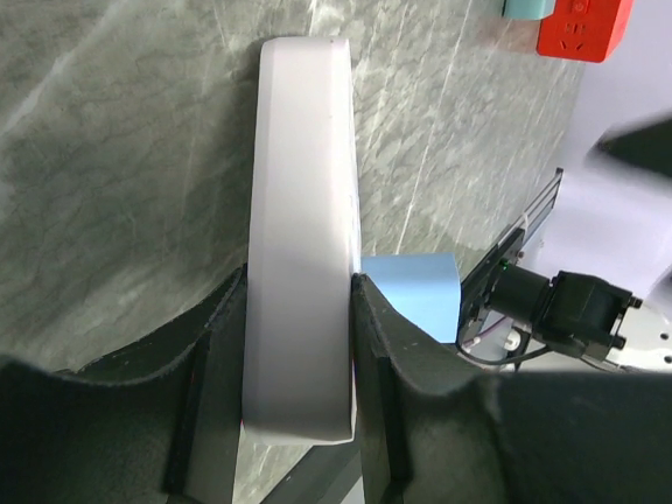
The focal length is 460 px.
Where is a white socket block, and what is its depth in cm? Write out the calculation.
Position in the image: (299, 212)
Edge pixels: (297, 443), (311, 37)
Span in pixels = √((311 - 297)² + (443 - 37)²) = 406 px
True span ≈ 12.8 cm
Distance = focal length · true span / span in pixels = 460 · 12.8 / 406 = 14.5 cm
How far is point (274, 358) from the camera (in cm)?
12.4
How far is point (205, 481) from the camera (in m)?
0.085
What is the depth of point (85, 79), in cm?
12.6
